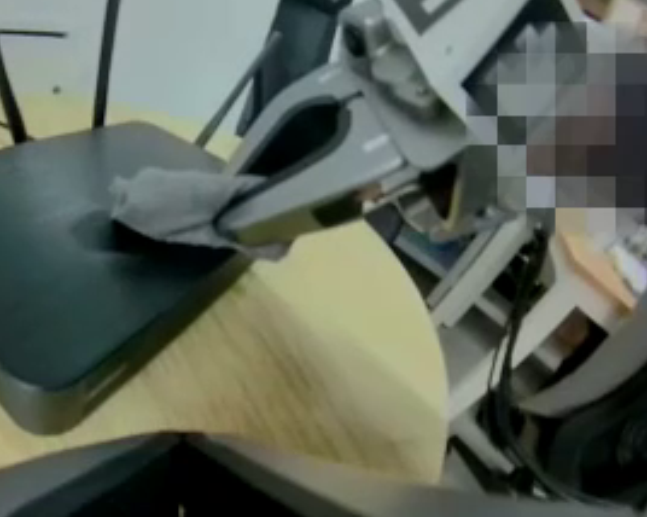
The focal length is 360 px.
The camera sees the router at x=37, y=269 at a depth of 11.9 centimetres.
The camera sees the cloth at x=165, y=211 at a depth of 16.4 centimetres.
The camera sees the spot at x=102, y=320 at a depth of 12.1 centimetres.
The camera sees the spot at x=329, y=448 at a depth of 18.5 centimetres.
